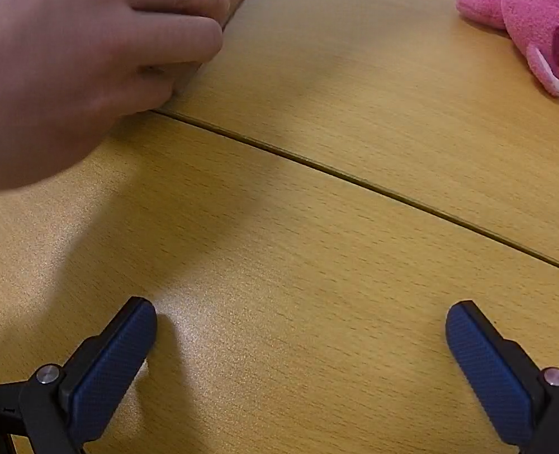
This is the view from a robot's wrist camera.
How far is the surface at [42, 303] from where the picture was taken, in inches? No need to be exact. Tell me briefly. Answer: The estimated depth of the surface at [42, 303] from the camera is 5 inches.
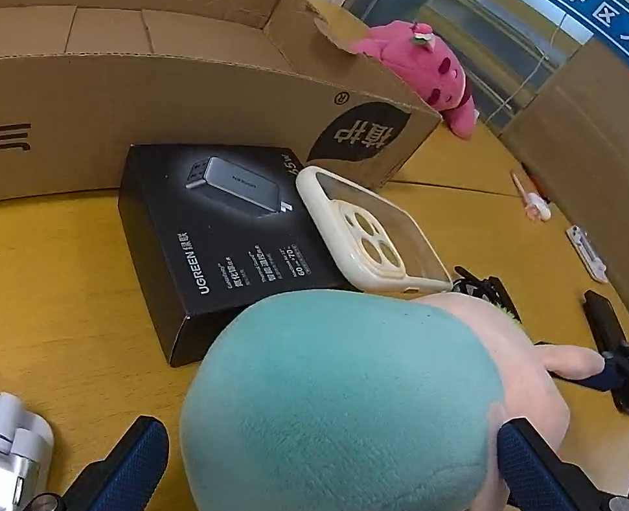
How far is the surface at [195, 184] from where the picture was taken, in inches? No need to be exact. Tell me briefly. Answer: The estimated depth of the surface at [195, 184] from the camera is 7 inches.
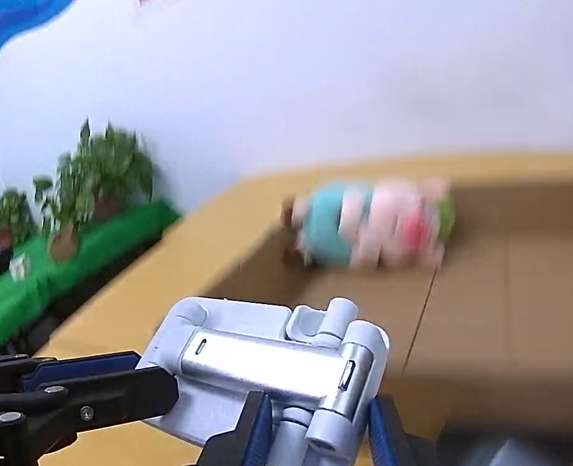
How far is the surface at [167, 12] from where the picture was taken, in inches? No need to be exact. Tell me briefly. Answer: The estimated depth of the surface at [167, 12] from the camera is 42 inches.
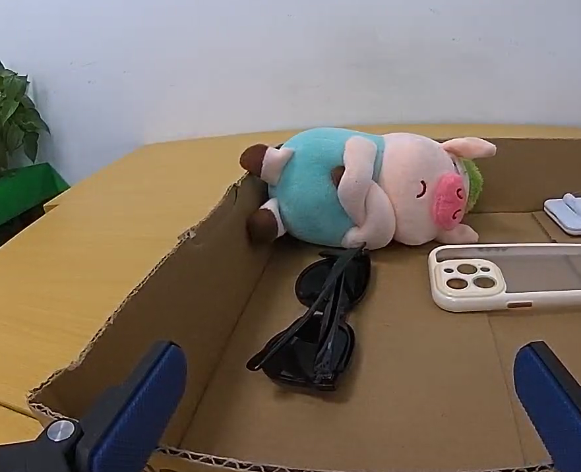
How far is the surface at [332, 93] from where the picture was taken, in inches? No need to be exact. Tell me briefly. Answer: The estimated depth of the surface at [332, 93] from the camera is 33 inches.
